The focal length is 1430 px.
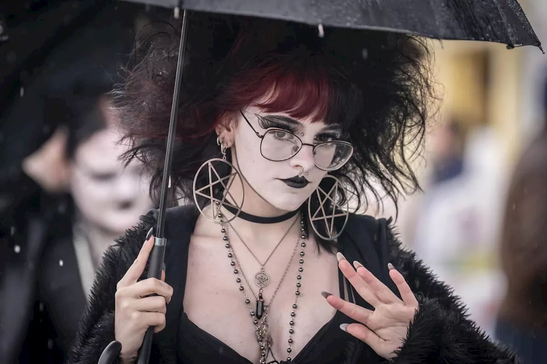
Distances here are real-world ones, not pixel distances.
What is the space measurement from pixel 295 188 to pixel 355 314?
388 mm

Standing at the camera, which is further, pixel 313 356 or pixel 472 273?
pixel 472 273

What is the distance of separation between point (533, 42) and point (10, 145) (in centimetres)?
365

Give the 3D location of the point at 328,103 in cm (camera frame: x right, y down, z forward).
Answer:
(15, -22, 394)

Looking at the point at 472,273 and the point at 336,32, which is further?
the point at 472,273

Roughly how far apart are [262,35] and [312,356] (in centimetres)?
91

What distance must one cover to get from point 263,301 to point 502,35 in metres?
1.19

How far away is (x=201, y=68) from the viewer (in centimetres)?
412

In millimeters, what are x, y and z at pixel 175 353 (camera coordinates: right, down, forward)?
(-270, 475, 3949)

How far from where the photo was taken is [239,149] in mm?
4133

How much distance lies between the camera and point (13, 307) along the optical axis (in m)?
6.60

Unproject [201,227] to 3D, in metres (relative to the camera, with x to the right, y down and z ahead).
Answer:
(-0.22, 0.14, 4.37)

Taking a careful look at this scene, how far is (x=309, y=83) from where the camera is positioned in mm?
3924

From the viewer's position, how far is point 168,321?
394cm

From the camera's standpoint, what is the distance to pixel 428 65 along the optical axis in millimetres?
4582

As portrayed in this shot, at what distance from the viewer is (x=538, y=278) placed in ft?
21.1

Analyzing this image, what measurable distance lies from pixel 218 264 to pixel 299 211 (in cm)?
37

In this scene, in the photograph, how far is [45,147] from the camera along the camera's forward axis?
691 cm

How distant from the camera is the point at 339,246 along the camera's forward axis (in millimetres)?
4402

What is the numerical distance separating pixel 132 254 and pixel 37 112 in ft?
9.10
